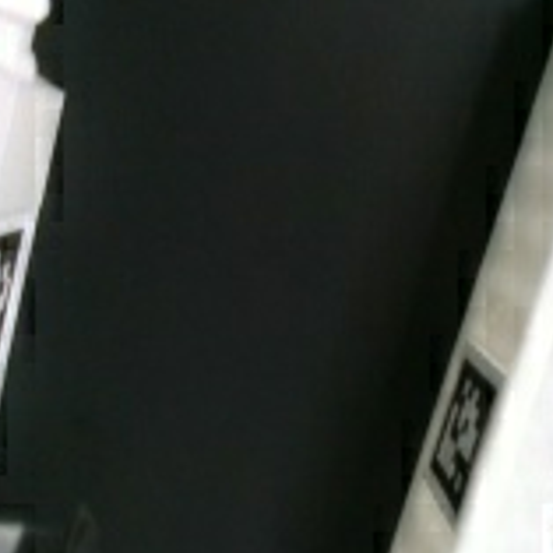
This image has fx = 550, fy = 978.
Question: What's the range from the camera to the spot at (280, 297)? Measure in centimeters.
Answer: 16 cm

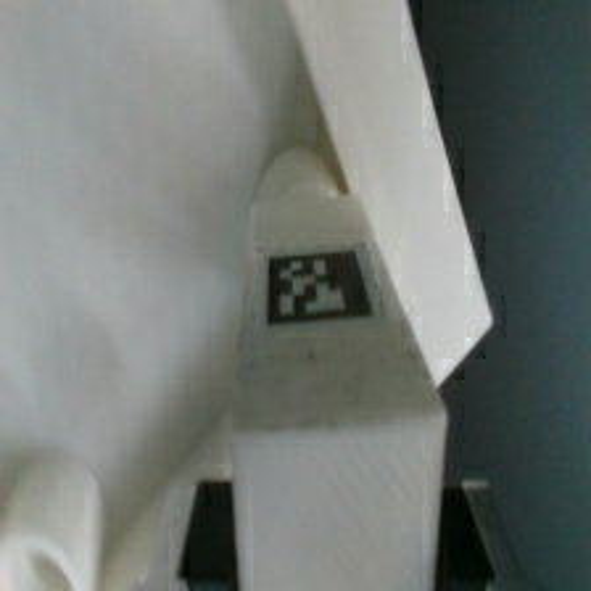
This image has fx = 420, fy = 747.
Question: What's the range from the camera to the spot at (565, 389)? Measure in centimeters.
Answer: 18 cm

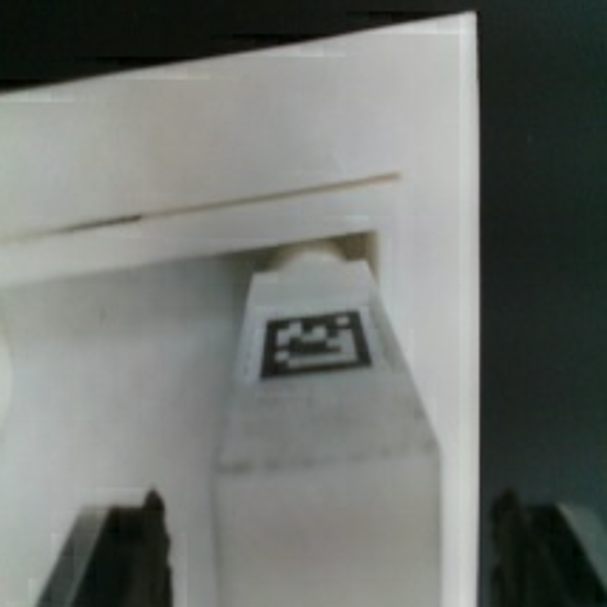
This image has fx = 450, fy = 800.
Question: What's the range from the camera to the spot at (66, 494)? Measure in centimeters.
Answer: 16 cm

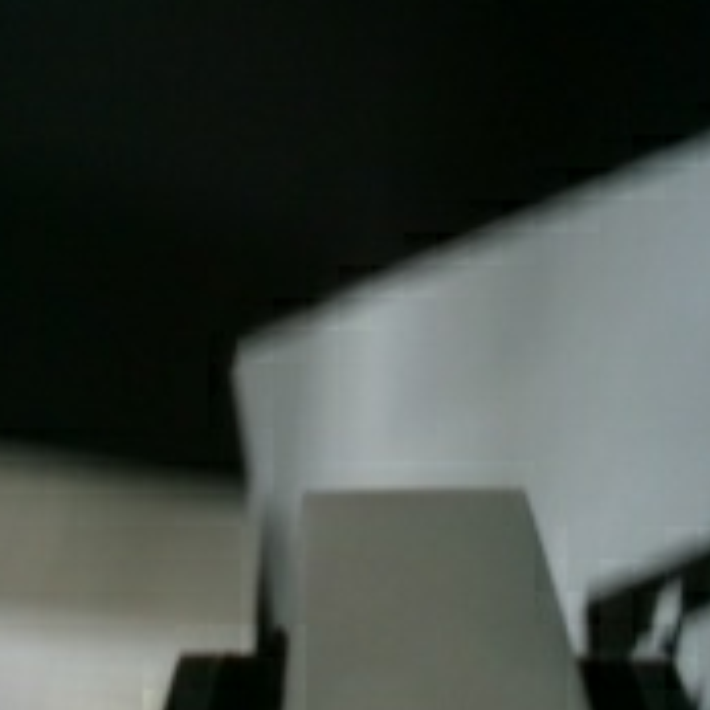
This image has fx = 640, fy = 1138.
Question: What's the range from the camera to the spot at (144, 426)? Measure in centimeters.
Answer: 14 cm

